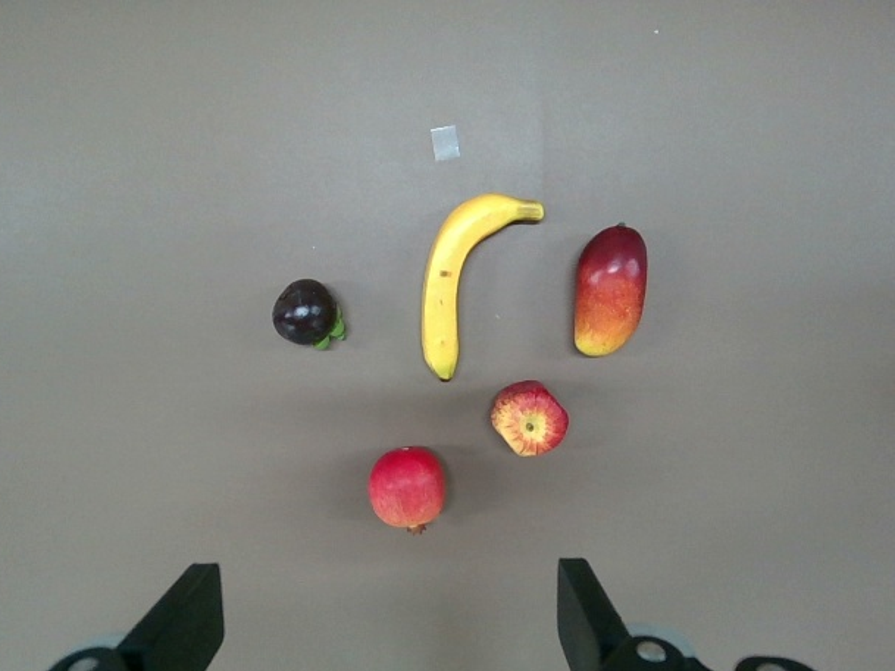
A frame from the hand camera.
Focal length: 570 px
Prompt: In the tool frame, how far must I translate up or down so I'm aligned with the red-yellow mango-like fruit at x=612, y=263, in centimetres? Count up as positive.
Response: 11.6

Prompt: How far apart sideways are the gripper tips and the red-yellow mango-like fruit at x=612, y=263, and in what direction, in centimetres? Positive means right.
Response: 17.1

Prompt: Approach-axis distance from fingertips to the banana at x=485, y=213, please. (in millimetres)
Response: 369

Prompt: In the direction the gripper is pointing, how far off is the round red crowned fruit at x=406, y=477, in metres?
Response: 0.372

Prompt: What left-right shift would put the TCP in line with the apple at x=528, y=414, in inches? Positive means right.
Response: 3.9

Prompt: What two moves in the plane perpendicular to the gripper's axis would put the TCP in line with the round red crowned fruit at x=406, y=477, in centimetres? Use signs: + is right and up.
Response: [-1.2, -8.4]

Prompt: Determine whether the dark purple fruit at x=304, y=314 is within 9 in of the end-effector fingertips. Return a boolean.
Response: False

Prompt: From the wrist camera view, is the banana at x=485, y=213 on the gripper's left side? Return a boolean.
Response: False

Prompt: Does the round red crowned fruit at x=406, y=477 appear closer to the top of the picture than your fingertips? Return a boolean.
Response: True

